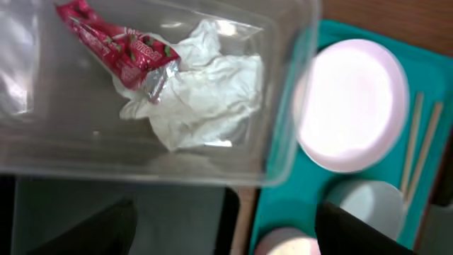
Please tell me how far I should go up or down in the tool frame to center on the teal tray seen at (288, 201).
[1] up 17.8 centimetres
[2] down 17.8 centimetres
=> 2
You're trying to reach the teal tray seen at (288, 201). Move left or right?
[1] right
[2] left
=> 1
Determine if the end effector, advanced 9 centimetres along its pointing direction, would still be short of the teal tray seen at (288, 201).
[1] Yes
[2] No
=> 1
